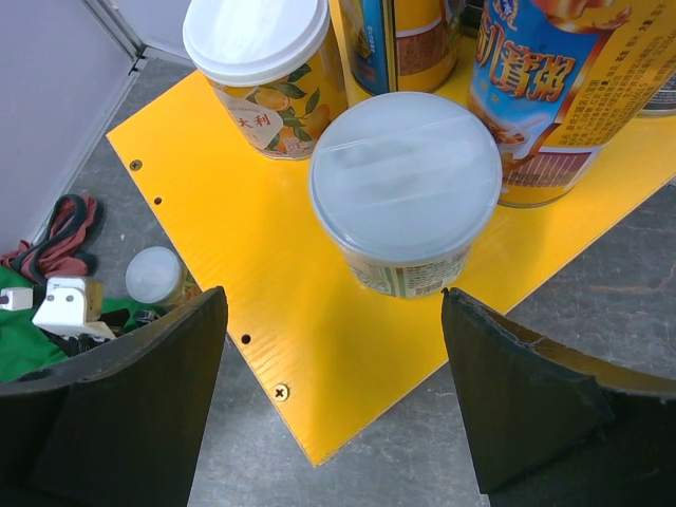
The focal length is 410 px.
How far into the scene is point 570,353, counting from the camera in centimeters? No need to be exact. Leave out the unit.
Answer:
9
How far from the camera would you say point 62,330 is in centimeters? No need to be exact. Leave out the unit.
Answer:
38
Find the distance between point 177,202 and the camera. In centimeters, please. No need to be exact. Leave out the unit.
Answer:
24
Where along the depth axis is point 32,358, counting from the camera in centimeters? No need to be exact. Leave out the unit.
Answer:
57
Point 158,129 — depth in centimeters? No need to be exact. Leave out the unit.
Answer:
26
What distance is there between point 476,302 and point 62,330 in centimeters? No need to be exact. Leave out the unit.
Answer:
39
